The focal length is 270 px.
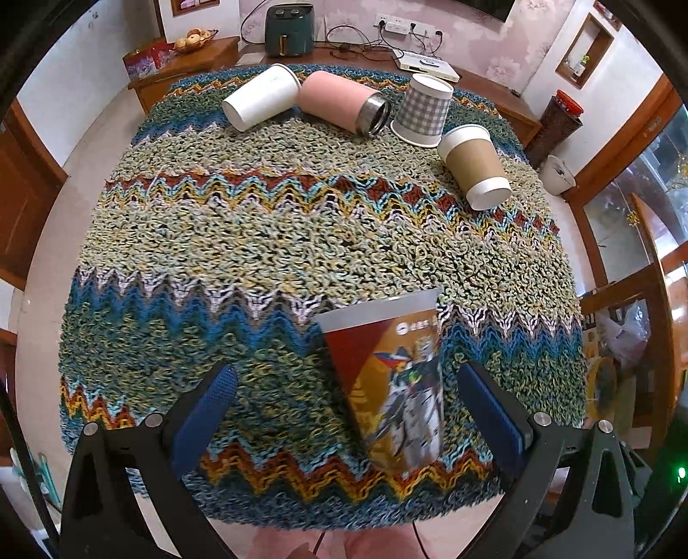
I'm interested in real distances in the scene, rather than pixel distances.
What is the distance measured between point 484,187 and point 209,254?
27.7cm

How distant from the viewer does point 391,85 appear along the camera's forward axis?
1.186ft

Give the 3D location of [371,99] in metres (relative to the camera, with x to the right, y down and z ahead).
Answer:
(0.029, -0.211, 0.242)

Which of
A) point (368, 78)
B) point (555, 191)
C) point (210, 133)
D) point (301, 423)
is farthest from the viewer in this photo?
point (555, 191)

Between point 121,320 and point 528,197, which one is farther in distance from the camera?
point 528,197

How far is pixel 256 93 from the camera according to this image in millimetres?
238

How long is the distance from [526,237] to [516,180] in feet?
0.338

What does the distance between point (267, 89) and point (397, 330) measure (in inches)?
11.91

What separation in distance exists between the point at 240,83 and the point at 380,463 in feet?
1.766

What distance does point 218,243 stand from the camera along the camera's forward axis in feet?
0.751

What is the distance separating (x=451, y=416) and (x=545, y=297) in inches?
7.27

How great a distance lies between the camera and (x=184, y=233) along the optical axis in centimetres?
22.6

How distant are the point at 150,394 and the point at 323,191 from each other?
250 mm

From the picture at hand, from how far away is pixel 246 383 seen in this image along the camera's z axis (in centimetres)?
19.4

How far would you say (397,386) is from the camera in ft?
0.457

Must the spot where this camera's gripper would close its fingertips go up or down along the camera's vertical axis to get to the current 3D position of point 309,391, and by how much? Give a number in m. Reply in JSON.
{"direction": "down", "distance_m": 0.047}

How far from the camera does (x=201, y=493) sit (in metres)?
0.152

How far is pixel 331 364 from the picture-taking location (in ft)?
0.678

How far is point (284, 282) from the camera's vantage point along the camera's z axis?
22.4 centimetres

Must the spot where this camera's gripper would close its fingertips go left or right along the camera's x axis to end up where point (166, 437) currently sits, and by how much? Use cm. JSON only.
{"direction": "left", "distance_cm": 5.8}

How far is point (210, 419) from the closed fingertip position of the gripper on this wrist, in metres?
0.072

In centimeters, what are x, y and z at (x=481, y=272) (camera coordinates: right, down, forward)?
(14.1, -1.5, 24.9)

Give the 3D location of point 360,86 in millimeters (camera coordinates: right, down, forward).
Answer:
(18, -236, 245)

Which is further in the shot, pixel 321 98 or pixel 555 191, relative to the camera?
pixel 555 191

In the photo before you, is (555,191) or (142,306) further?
(555,191)

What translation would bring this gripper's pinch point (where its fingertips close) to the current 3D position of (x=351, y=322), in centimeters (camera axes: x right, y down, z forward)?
(0.3, -1.5, 1.5)

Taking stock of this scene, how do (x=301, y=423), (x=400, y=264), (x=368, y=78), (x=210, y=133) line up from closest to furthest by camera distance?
1. (x=301, y=423)
2. (x=400, y=264)
3. (x=210, y=133)
4. (x=368, y=78)
